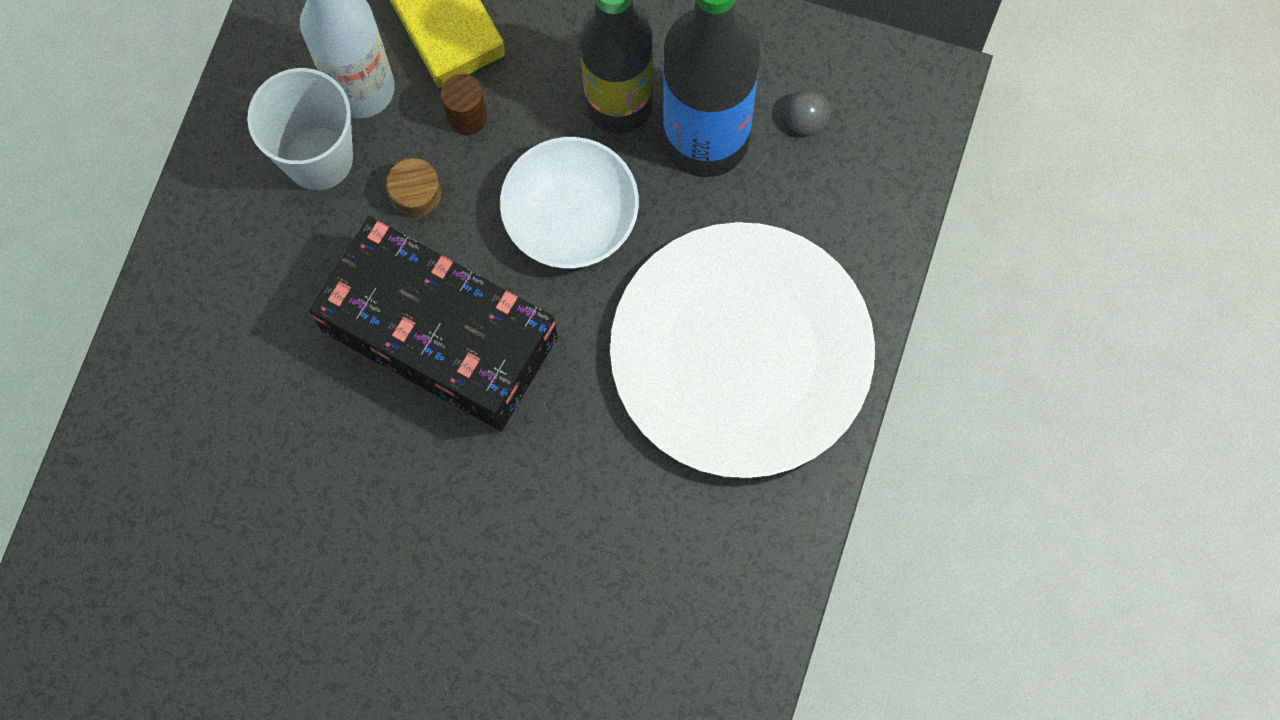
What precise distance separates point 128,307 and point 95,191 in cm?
79.4

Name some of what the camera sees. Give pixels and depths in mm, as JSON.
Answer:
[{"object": "ball", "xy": [807, 111], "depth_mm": 1688}, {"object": "bottle", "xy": [709, 88], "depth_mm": 1529}]

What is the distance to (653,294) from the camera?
1.672 metres

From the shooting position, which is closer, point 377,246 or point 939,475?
point 377,246

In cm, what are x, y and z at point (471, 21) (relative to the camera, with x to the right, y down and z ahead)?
(-14.8, -29.7, 171.7)

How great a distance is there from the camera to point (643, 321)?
5.470 feet

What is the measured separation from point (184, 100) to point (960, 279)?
0.992 meters

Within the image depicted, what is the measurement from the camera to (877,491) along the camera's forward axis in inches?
91.44

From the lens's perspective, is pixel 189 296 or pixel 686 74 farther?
pixel 189 296

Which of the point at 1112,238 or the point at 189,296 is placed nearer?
the point at 189,296

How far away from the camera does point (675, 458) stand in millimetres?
1627

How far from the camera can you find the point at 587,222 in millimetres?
1700

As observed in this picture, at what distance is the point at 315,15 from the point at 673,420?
44.2cm

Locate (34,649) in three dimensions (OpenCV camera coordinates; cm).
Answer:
(-49.9, 23.8, 161.3)

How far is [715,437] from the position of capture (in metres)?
1.645

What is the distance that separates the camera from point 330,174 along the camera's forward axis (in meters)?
1.675

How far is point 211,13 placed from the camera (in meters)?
2.489

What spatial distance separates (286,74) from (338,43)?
2.90 inches
